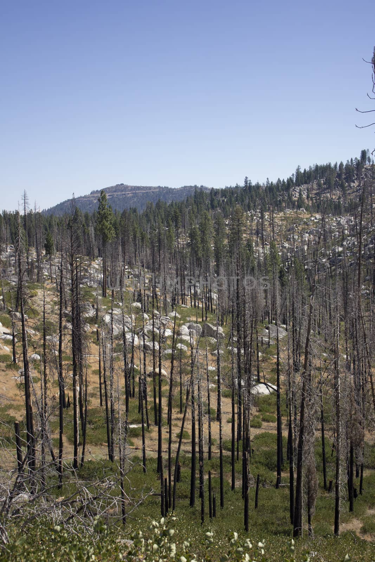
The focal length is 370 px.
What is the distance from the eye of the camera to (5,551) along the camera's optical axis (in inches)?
263

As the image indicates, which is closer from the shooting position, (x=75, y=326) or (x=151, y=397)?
(x=75, y=326)

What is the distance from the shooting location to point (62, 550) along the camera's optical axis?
7020mm

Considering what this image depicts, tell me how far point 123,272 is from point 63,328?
1352 inches

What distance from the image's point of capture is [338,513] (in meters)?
19.0

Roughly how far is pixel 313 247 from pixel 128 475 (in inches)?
811

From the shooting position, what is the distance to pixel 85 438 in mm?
29984

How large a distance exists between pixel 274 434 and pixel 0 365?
1121 inches

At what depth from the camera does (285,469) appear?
1201 inches

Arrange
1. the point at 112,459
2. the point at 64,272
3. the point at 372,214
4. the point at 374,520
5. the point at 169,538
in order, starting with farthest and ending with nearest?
the point at 64,272, the point at 112,459, the point at 374,520, the point at 372,214, the point at 169,538

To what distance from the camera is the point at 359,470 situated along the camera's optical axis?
29250 millimetres

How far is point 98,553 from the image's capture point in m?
6.80

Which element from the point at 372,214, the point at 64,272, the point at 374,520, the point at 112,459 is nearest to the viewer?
the point at 372,214

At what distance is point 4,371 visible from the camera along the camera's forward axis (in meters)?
37.8

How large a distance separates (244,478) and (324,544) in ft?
21.5

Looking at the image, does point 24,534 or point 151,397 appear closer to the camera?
point 24,534

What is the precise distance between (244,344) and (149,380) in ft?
88.5

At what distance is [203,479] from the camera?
82.2 feet

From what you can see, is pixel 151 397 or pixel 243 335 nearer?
pixel 243 335

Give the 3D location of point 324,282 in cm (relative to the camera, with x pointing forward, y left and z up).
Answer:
(7850, -2879, -33)

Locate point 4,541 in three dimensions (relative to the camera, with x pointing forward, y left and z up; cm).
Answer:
(642, 315, -447)

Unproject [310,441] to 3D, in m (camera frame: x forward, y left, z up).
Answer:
(17.28, -5.69, -7.42)

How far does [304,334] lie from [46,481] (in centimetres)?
1870
